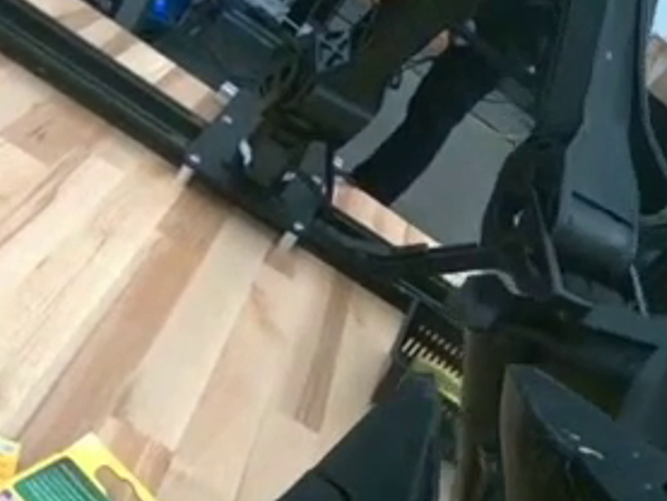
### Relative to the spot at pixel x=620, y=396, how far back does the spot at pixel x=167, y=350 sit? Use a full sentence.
Relative to the spot at pixel x=620, y=396, the spot at pixel x=167, y=350 is further back by 22.7 cm.

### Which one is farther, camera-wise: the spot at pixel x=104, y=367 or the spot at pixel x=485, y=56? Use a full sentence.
Measured from the camera, the farther of the spot at pixel x=104, y=367 and the spot at pixel x=485, y=56 is the spot at pixel x=485, y=56.

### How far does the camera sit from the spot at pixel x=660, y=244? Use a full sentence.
The depth of the spot at pixel x=660, y=244 is 68.2 cm.

